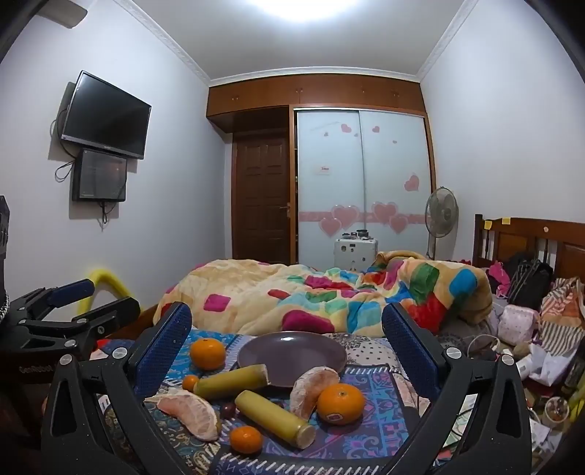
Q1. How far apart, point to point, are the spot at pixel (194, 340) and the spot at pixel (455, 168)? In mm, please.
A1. About 2246 mm

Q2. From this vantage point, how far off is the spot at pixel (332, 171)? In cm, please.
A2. About 219.6 cm

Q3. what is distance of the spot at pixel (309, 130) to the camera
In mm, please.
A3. About 2186 mm

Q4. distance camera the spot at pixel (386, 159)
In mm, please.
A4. About 2065 mm

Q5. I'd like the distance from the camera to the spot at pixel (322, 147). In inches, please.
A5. About 86.0 in

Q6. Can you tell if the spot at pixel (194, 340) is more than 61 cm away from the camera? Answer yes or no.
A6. No

